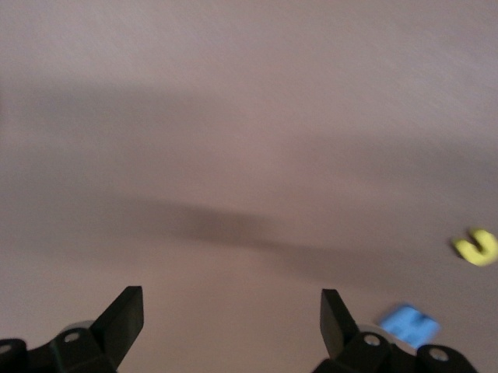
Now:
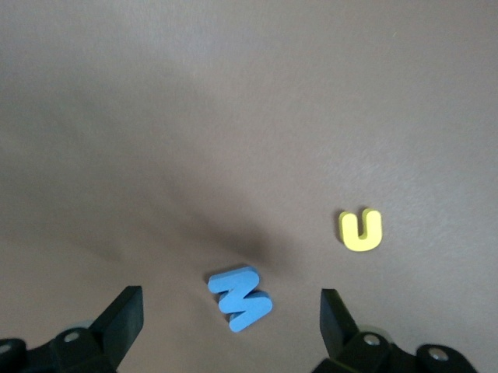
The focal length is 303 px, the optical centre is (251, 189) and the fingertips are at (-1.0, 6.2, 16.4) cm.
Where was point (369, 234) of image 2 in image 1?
[488, 251]
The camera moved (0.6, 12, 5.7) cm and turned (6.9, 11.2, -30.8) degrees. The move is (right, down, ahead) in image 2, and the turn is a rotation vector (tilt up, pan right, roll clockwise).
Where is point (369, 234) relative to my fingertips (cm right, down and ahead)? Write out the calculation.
Match in image 1: (488, 251)
Lens distortion: small
Corrected for the turn = (488, 251) rotated by (-6.9, -11.2, 30.8) degrees = (348, 373)
Parallax in y = 373 - 234 = 139 px
Pixels from centre = 373 - 189 = 184 px
Depth = (focal length * move down - pixels from centre * move ahead) / parallax = (303 * 12 - 184 * 5.7) / 139 = (3636 - 1048.8) / 139 = 2587.2 / 139 = 18.6 cm
Right of the camera = (x - centre x) * depth / focal length = (369 - 251) * 18.6 / 303 = 7.2 cm
Down from the camera = (y - centre y) * depth / focal length = (234 - 189) * 18.6 / 303 = 2.8 cm
From the fingertips = (right, down, depth) - fingertips = (7.2, 2.8, 18.6) - (-1.0, 6.2, 16.4) = (8.2, -3.4, 2.2) cm
Is that point where the fingertips would close? no
